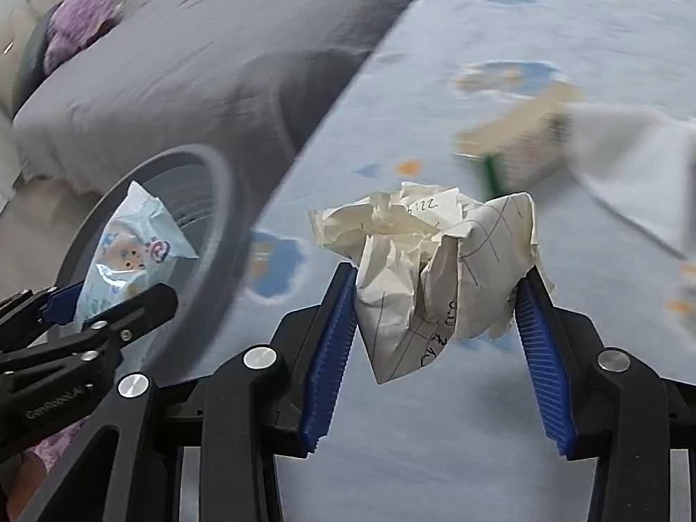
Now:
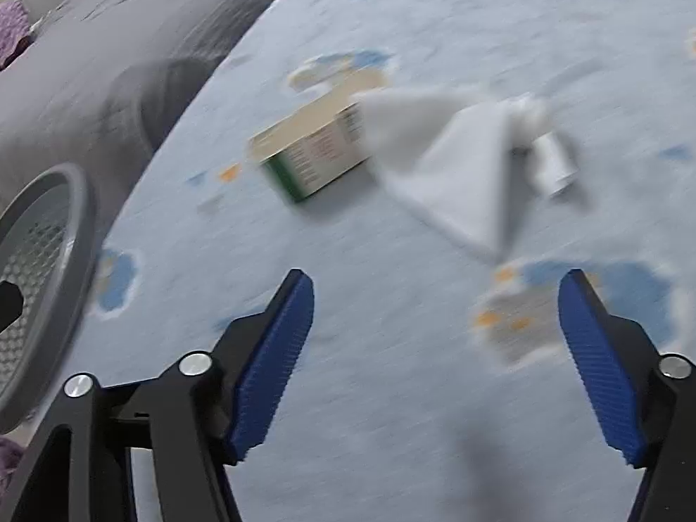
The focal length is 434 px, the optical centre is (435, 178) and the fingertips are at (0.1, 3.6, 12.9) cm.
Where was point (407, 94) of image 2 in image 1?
[608, 109]
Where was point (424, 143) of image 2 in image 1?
[618, 153]
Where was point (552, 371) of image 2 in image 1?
out of view
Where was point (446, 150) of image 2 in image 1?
[644, 162]
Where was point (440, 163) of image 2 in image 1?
[637, 172]
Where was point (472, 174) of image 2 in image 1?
[665, 184]
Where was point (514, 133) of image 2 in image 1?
[695, 151]
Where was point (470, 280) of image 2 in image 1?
[663, 274]
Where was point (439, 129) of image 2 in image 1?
[632, 142]
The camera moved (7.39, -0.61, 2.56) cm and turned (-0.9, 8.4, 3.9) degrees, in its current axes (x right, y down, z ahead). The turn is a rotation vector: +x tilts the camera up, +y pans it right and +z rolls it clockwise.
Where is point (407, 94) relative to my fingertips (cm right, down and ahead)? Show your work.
Same point in image 1: (608, 109)
Lens distortion: too large to triangulate
Depth ~ 20.7 cm
Right of the camera = (x - centre x) * depth / focal length = (407 - 435) * 20.7 / 434 = -1.3 cm
Down from the camera = (y - centre y) * depth / focal length = (94 - 178) * 20.7 / 434 = -4.0 cm
Offset = (right, down, depth) - fingertips = (-1.3, -4.0, 20.7) - (0.1, 3.6, 12.9) = (-1.4, -7.6, 7.8) cm
If I closed now, would that point be between the fingertips? no
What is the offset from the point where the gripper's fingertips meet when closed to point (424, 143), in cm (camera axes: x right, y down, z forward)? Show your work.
Same point in image 1: (618, 153)
Lens distortion: too large to triangulate
Depth ~ 21.2 cm
Right of the camera = (x - centre x) * depth / focal length = (424 - 435) * 21.2 / 434 = -0.5 cm
Down from the camera = (y - centre y) * depth / focal length = (143 - 178) * 21.2 / 434 = -1.7 cm
Offset = (right, down, depth) - fingertips = (-0.5, -1.7, 21.2) - (0.1, 3.6, 12.9) = (-0.6, -5.3, 8.3) cm
If I closed now, would that point be between the fingertips? no
